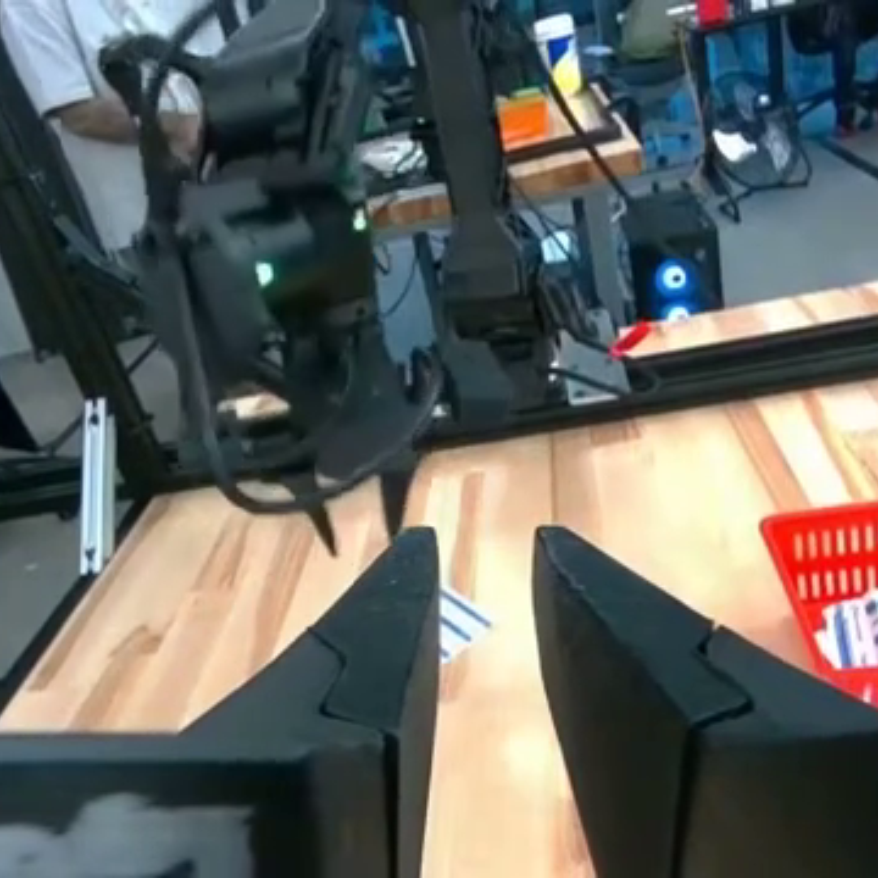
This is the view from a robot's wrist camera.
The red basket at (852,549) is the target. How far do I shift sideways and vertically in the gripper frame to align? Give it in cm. right by 21.5, down by 14.9
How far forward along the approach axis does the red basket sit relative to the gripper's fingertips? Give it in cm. 27.5
